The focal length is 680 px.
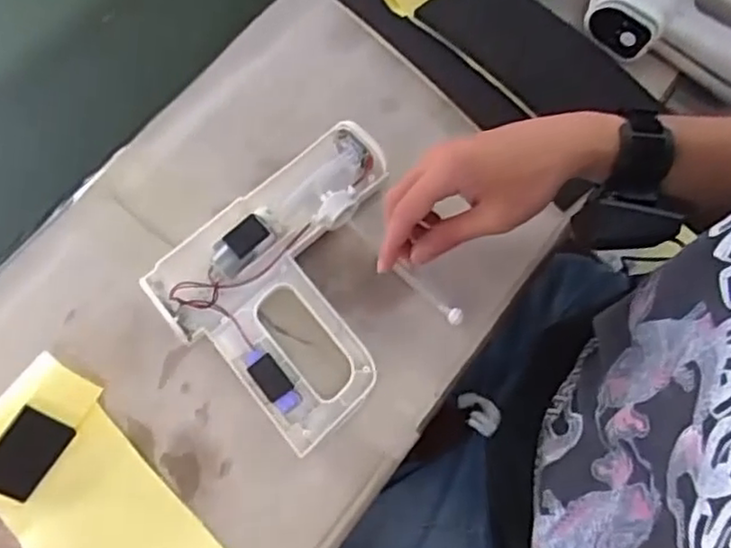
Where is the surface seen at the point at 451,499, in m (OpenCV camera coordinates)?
(0.079, 0.210, 0.633)

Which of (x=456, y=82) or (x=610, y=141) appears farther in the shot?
(x=456, y=82)

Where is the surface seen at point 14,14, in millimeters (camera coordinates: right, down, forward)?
(-363, -268, 694)

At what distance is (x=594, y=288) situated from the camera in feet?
2.179

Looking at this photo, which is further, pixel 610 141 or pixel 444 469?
pixel 444 469

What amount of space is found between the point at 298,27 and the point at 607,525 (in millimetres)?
484

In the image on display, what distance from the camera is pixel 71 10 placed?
70.3 cm

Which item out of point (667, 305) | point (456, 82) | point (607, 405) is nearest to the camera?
point (667, 305)

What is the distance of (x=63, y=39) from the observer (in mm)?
688

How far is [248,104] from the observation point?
1.920 feet

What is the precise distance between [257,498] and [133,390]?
126 mm

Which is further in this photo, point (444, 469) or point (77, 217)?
point (444, 469)

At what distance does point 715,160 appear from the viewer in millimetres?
468

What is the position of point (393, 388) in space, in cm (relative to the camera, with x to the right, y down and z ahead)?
(2.1, 8.7, 52.1)

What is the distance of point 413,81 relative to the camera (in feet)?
2.020

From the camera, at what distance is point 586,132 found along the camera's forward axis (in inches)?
17.96

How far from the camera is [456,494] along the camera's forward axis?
0.632 metres

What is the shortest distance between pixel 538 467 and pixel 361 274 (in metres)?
0.199

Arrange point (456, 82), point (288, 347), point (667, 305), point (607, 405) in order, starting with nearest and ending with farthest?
point (667, 305) → point (607, 405) → point (288, 347) → point (456, 82)

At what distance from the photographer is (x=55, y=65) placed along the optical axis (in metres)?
0.705

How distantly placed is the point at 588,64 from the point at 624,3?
0.056 m

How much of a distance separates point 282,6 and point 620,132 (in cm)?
34.0

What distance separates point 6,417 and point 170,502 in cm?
12.7
